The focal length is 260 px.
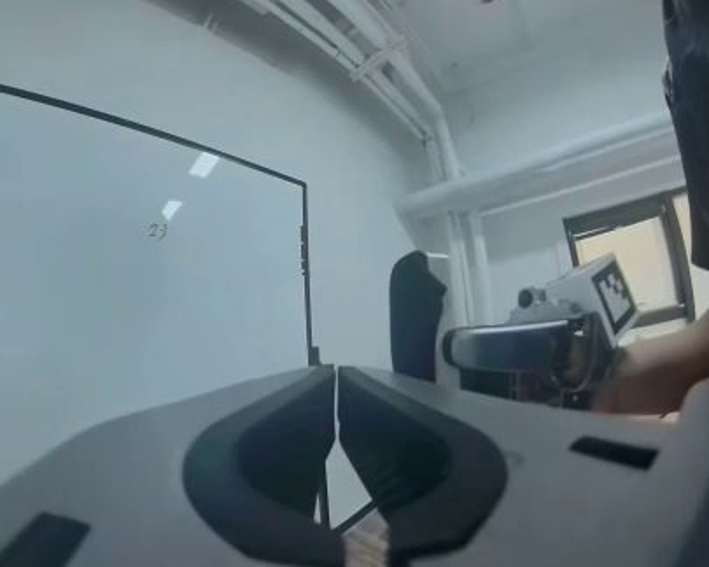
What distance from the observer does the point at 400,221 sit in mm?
2085

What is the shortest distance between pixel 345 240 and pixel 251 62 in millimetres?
1191

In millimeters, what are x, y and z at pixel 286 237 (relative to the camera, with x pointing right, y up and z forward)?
(-226, 150, 842)

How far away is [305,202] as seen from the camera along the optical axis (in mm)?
925

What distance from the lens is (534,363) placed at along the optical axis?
0.160 m

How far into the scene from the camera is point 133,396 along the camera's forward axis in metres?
0.467

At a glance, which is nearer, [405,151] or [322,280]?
[322,280]

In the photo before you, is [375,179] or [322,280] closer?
[322,280]

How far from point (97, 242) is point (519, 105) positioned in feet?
9.141

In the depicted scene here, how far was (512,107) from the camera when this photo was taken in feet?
5.865

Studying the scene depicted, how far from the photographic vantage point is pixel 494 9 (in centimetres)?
128.2

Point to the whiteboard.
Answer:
(72, 296)

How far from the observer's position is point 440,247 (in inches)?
87.45

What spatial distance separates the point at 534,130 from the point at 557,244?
0.939 meters

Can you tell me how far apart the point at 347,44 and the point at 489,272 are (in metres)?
1.938

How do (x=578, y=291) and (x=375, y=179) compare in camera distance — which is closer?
(x=578, y=291)

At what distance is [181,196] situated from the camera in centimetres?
58.2

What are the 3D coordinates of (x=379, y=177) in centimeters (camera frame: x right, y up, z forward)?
(19.9, 81.7, 193.3)
